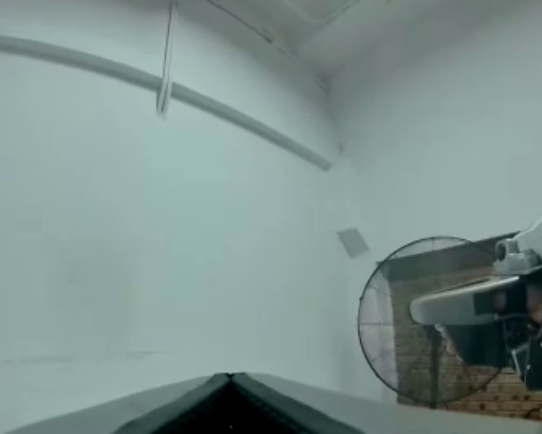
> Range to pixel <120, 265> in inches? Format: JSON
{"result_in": 26}
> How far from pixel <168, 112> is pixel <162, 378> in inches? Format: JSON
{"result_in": 42}
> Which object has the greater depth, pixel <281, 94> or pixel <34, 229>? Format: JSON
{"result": "pixel <281, 94>"}
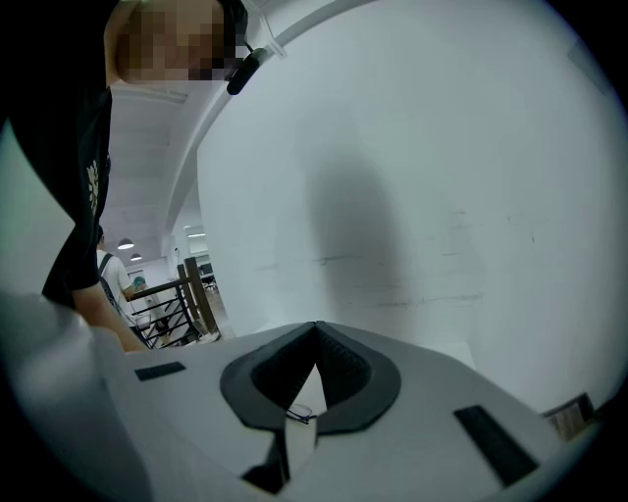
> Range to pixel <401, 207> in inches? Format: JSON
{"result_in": 12}
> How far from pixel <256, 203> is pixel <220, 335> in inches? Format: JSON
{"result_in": 86}
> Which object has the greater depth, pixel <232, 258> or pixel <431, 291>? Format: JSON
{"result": "pixel <232, 258>"}
